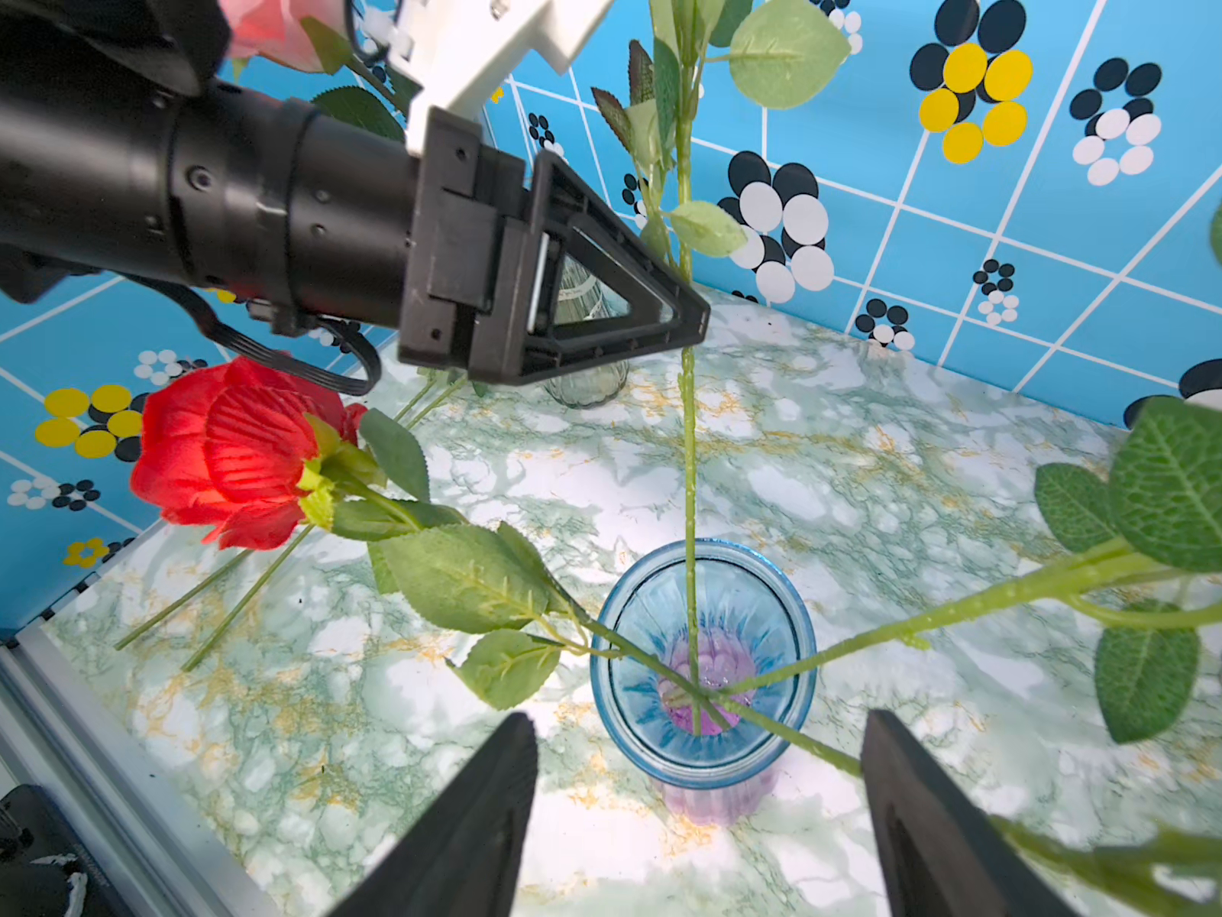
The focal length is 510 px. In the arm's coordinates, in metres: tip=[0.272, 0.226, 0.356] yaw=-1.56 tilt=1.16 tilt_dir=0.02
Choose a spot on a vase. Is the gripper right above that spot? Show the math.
Vase: at (710, 772)
Going straight down, the gripper lands at: (694, 861)
Offset right in the image ≈ 0.007 m
Offset up in the image ≈ 0.017 m
Image right, in the arm's axes = (cos(yaw), sin(yaw)) = (cos(-1.56), sin(-1.56)) = (0.011, -1.000)
Image up, in the arm's axes = (-sin(yaw), cos(yaw)) = (1.000, 0.011)
Move = offset right * image right + offset up * image up = 0.007 * (0.011, -1.000) + 0.017 * (1.000, 0.011) = (0.017, -0.007) m
Goal = tip + move = (0.272, 0.226) + (0.017, -0.007) = (0.289, 0.219) m
Distance to move = sqrt(0.017^2 + (-0.007)^2) = 0.018 m
Lined up (within 0.02 m)? 0.018 < 0.02, so yes
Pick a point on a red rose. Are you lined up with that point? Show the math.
Red rose: at (231, 447)
Going straight down, the gripper lands at: (694, 861)
Offset right in the image ≈ -0.174 m
Offset up in the image ≈ 0.100 m
Image right, in the arm's axes = (cos(yaw), sin(yaw)) = (cos(-1.56), sin(-1.56)) = (0.011, -1.000)
Image up, in the arm's axes = (-sin(yaw), cos(yaw)) = (1.000, 0.011)
Move = offset right * image right + offset up * image up = -0.174 * (0.011, -1.000) + 0.100 * (1.000, 0.011) = (0.098, 0.175) m
Goal = tip + move = (0.272, 0.226) + (0.098, 0.175) = (0.370, 0.401) m
Distance to move = sqrt(0.098^2 + 0.175^2) = 0.201 m
Lined up (within 0.02 m)? 0.201 >= 0.02, so no
